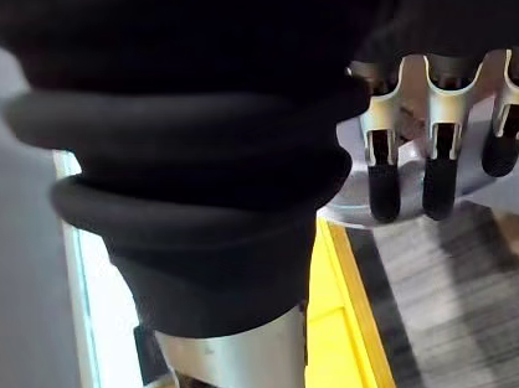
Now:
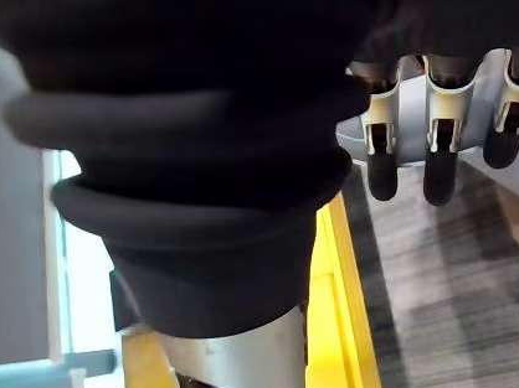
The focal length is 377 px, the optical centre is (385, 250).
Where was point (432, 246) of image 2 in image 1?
[439, 265]
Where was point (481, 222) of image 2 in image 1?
[487, 234]
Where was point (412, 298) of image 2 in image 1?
[426, 318]
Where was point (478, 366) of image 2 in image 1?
[500, 380]
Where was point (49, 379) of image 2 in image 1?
out of view
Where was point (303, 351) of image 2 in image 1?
on the gripper
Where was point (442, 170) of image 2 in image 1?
moved
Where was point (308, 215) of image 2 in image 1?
on the gripper
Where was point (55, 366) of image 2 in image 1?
out of view
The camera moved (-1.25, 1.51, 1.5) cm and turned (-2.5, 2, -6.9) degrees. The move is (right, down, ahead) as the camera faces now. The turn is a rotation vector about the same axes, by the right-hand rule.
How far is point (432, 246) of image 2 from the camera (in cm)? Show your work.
In image 1: (439, 265)
Lens distortion: small
Corrected for the turn = (439, 265) rotated by (2.5, -2, 6.9) degrees = (424, 254)
Shift in x = 424 − 432 = -8 px, too small to triangulate
Depth by eye ≈ 64.8 cm
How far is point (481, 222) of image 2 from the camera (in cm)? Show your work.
In image 1: (487, 234)
Lens distortion: small
Corrected for the turn = (487, 234) rotated by (2.5, -2, 6.9) degrees = (475, 229)
Shift in y = 229 − 222 = 7 px, too small to triangulate
Depth by eye ≈ 61.7 cm
